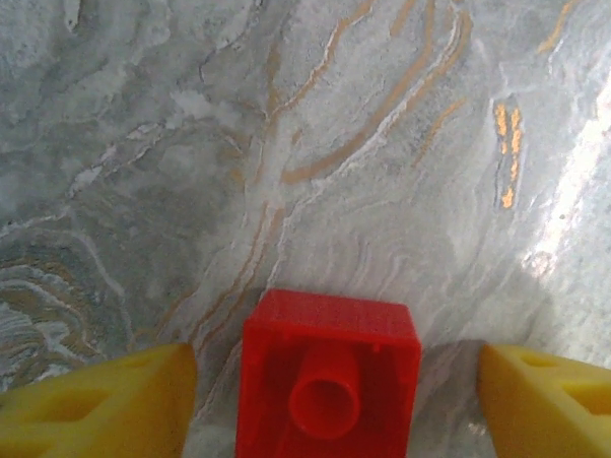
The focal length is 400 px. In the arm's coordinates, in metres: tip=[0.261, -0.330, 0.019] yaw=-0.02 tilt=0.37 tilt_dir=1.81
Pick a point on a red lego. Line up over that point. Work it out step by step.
Red lego: at (329, 373)
Spot straight below the gripper: (335, 364)
Error right in the picture ≈ 0.001 m
Error up in the picture ≈ 0.008 m, ignoring height (the point only appears below the landing spot because of the viewpoint)
Picture right, in the arm's axes = (cos(yaw), sin(yaw)) = (cos(-0.02), sin(-0.02)) = (1.000, -0.020)
Picture up, in the arm's axes = (-sin(yaw), cos(yaw)) = (0.020, 1.000)
Move = error right * picture right + error up * picture up = 0.001 * (1.000, -0.020) + 0.008 * (0.020, 1.000) = (0.001, 0.008) m
Target = tip + move = (0.261, -0.330) + (0.001, 0.008) = (0.262, -0.322) m
Length of the move = sqrt(0.001^2 + 0.008^2) = 0.008 m
Lined up to begin with (within 0.02 m)? 0.008 < 0.02, so yes
